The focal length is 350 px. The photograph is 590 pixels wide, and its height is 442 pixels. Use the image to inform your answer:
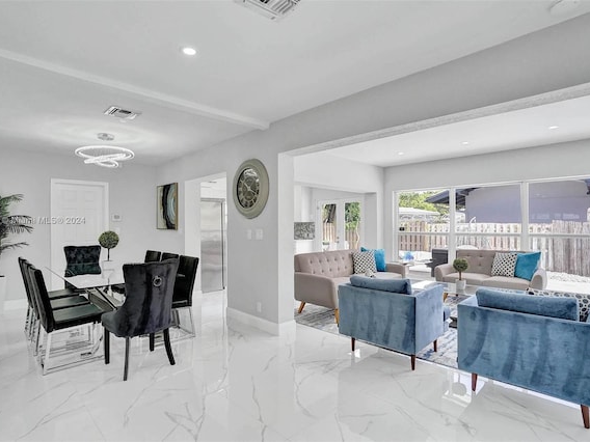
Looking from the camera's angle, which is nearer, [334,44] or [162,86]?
[334,44]

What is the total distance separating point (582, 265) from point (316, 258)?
4.18 metres

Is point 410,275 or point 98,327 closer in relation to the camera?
point 98,327

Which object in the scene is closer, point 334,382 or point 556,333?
point 556,333

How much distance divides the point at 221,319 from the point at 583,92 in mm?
4241

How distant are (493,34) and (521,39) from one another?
0.62 ft

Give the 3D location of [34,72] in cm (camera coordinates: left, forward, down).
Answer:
(193, 251, -110)

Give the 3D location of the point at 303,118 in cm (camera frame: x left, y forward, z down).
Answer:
(-9, 371, -109)

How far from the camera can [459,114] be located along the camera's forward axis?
101 inches

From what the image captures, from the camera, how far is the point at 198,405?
2414 mm

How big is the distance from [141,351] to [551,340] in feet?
11.2

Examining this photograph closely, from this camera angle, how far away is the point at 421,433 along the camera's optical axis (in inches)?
84.3

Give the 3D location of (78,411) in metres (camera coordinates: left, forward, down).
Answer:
(1.48, 2.32, 1.30)

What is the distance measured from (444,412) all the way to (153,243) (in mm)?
5790

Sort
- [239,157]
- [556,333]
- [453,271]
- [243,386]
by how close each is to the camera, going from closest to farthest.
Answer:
1. [556,333]
2. [243,386]
3. [239,157]
4. [453,271]

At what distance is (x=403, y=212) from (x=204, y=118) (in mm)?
5253

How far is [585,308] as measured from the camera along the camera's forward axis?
2.50 metres

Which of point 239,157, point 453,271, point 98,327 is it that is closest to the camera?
point 98,327

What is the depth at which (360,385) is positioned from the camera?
9.08ft

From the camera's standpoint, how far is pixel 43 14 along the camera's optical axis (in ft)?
6.33

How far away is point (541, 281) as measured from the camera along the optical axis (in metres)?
5.21

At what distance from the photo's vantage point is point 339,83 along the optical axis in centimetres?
299

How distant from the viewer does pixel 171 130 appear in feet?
13.9
